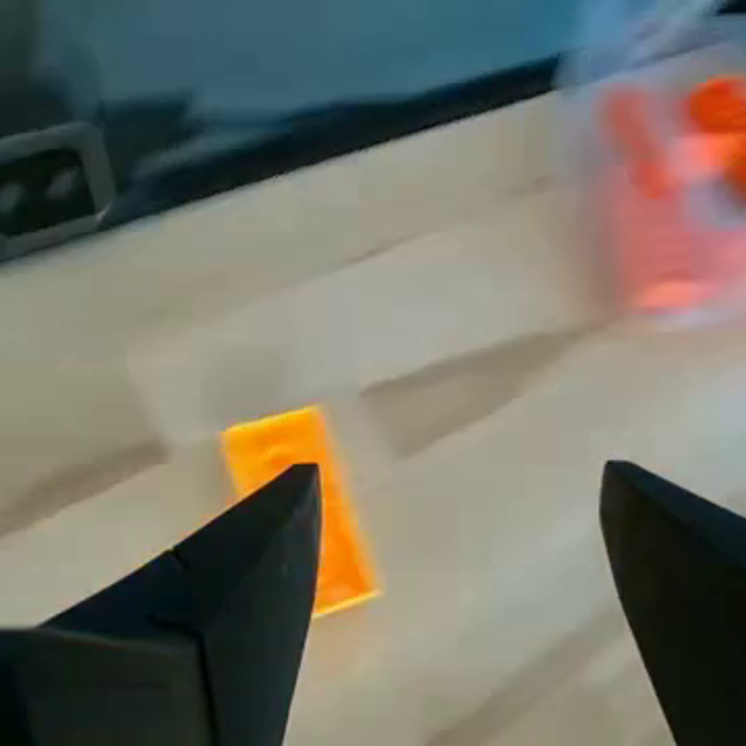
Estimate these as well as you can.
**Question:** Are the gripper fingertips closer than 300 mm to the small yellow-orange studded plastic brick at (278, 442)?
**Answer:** yes

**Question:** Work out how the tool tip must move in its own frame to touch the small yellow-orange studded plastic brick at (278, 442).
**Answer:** 55 mm to the left, 50 mm down and 118 mm forward

